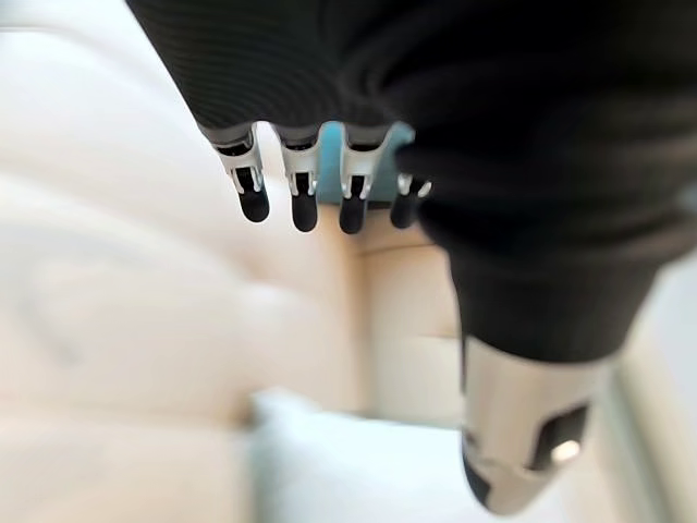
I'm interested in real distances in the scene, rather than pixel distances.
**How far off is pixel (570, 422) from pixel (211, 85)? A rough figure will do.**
11cm or so.

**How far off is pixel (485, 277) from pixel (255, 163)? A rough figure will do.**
12cm or so.

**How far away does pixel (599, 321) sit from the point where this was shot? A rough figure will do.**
About 6cm from the camera.

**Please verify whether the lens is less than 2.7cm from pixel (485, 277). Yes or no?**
no

